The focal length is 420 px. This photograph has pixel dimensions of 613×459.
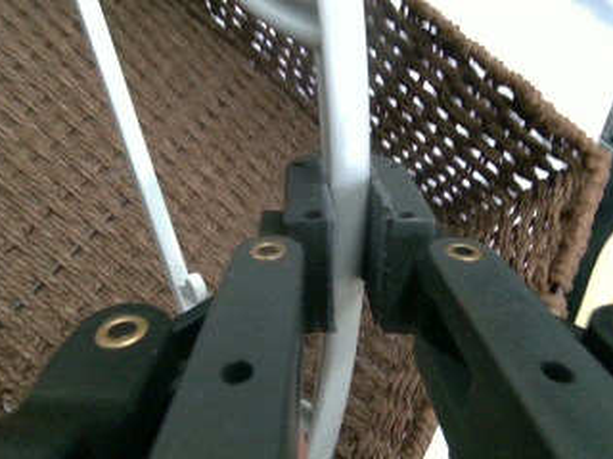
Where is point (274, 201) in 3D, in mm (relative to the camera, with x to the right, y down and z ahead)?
(-20, -18, 265)

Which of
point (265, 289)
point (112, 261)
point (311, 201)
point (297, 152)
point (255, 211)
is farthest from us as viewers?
point (297, 152)

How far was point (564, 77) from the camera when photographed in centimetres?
40.9

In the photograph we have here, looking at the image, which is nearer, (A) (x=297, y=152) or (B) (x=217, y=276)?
(B) (x=217, y=276)

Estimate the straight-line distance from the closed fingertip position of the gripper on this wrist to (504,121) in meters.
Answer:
0.151

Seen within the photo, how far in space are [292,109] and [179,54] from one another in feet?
0.274

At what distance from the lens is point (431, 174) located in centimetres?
27.1

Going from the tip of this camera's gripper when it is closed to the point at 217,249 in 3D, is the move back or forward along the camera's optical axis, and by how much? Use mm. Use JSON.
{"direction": "forward", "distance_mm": 138}

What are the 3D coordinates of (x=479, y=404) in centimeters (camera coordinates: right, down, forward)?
(2.5, 2.6, 5.9)

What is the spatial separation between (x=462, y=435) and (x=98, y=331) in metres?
0.060

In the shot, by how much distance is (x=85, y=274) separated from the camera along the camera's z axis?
0.221m

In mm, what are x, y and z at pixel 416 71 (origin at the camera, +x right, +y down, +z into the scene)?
(59, -85, 222)

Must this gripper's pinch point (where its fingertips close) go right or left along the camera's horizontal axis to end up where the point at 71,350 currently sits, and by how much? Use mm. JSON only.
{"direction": "left", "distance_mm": 41}

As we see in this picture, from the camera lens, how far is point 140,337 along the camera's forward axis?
0.063 metres

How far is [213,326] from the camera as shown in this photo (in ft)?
0.201

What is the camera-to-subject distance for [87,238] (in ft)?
0.746

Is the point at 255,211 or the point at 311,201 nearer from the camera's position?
the point at 311,201

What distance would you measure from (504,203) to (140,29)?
26.1 centimetres

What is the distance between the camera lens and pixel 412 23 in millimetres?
204

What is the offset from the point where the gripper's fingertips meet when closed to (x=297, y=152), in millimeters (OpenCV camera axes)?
(-13, -48, 174)

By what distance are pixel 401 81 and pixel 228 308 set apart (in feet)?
0.671

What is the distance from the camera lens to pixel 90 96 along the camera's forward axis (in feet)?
0.834

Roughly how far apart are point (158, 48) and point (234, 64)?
50 mm

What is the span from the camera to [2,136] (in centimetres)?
23.2

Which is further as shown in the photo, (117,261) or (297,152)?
(297,152)

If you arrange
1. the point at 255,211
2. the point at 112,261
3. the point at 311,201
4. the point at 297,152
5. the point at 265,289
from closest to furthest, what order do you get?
the point at 265,289
the point at 311,201
the point at 112,261
the point at 255,211
the point at 297,152

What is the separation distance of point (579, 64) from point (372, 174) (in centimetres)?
45.0
